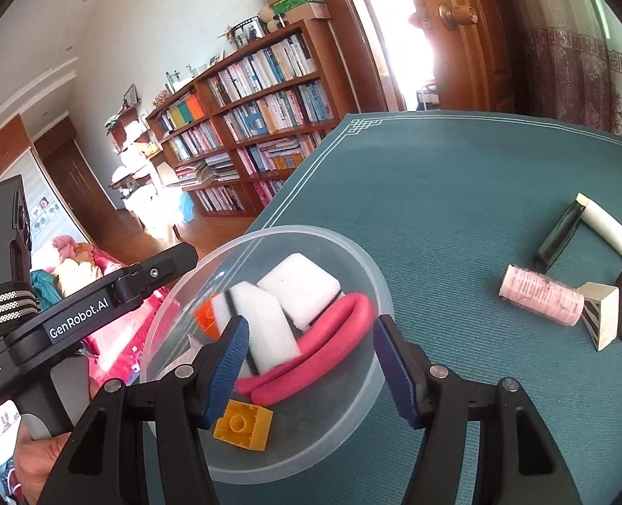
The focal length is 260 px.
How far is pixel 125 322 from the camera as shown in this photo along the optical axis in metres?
1.00

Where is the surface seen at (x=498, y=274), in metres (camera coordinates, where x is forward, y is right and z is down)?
(0.170, 0.152, 0.018)

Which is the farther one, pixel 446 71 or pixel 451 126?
pixel 446 71

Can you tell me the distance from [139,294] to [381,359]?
0.11 m

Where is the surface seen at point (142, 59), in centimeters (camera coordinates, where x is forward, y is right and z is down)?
(139.6, -143.3, -165.0)

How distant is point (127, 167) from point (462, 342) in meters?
2.80

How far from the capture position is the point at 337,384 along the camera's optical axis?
0.16 meters

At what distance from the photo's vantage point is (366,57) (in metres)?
0.95

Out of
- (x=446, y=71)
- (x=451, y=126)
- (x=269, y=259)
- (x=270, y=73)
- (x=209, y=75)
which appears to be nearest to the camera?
(x=269, y=259)

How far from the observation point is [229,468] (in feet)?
0.36

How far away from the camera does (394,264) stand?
22.0 centimetres

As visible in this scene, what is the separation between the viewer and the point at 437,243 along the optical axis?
21.6 centimetres

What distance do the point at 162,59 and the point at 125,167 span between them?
1.23 metres

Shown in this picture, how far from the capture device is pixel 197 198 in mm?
2142

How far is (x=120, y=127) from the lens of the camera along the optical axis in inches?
74.85

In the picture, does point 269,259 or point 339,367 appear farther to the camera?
point 269,259

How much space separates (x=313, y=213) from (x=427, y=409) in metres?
0.27
